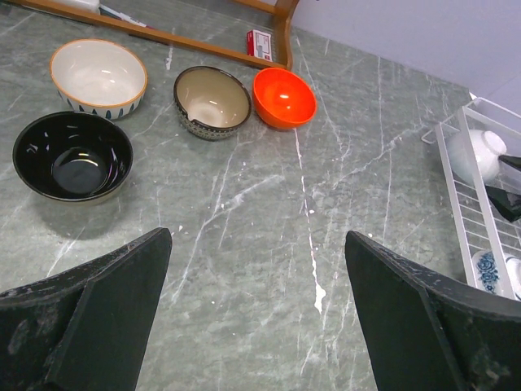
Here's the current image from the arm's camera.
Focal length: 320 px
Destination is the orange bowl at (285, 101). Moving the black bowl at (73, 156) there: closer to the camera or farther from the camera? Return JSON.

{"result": "farther"}

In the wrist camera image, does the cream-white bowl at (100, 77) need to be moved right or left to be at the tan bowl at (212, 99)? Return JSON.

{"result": "right"}

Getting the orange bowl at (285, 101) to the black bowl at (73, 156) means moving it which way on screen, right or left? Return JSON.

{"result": "left"}

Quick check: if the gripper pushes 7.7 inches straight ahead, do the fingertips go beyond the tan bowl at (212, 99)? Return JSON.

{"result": false}

